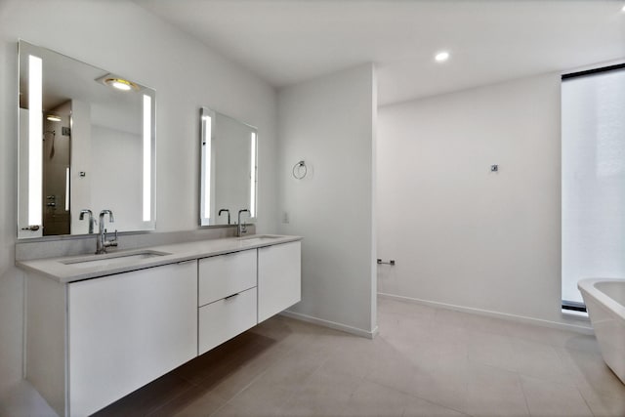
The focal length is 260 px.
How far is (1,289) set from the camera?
1281 millimetres

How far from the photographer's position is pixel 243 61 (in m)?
2.51

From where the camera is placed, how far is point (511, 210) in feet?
9.26

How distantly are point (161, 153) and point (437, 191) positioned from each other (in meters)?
2.96

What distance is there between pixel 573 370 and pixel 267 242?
8.04ft

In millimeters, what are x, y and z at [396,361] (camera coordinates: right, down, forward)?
(653, 1186, 2029)

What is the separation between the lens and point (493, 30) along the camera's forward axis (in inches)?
79.2

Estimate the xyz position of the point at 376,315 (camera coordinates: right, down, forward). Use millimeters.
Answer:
(661, 1109, 2709)

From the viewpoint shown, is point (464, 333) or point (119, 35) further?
point (464, 333)

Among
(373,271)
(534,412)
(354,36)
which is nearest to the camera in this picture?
(534,412)

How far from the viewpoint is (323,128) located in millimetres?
2744

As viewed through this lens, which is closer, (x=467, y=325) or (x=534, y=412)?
(x=534, y=412)

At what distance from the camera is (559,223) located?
260 cm

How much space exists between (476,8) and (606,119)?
1.86 meters

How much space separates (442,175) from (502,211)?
732 millimetres

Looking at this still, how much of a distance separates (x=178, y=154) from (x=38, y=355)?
1.41m

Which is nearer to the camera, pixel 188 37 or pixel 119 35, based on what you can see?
pixel 119 35

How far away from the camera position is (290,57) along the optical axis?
2434 millimetres

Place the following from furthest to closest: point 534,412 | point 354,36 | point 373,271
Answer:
point 373,271
point 354,36
point 534,412

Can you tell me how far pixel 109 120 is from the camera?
5.52ft

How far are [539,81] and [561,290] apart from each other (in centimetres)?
212

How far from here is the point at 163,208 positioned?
6.42 ft

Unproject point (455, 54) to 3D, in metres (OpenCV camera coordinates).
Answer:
(1.28, -1.38, 2.35)
